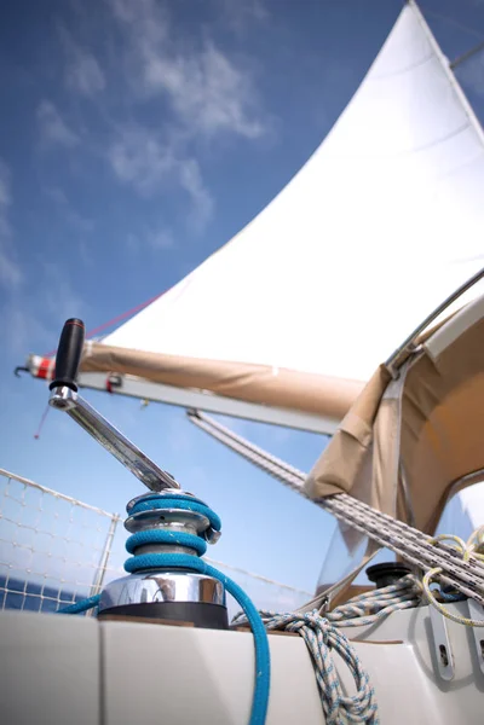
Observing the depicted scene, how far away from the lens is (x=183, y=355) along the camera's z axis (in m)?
2.38

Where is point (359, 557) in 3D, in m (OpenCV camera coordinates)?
(0.29, 0.48, 1.14)

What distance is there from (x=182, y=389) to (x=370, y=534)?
1.48 metres

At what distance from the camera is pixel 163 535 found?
50 centimetres

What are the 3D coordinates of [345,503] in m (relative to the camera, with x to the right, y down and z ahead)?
(0.25, 0.34, 1.14)

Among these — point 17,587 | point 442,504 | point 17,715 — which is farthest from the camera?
point 17,587

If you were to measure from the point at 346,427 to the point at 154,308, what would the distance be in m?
2.03

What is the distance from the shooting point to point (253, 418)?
2.29m

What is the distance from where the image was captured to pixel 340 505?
113 cm

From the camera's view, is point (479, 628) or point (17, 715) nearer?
point (17, 715)

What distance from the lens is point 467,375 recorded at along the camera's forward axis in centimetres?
125

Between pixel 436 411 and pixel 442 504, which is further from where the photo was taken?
pixel 442 504

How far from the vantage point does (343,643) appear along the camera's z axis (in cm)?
58

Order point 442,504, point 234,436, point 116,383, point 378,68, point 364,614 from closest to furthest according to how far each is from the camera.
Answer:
point 364,614 → point 442,504 → point 234,436 → point 116,383 → point 378,68

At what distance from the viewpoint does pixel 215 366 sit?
2246 millimetres

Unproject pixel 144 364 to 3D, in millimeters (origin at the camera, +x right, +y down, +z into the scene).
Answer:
(-487, 9, 2338)

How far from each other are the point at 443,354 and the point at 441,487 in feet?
1.87

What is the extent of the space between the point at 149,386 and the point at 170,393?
124 millimetres

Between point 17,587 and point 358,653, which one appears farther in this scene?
point 17,587

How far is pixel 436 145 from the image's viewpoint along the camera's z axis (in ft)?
11.8

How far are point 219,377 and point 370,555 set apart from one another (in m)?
1.30

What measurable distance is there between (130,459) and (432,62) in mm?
5287

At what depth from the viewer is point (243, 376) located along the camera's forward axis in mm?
2209
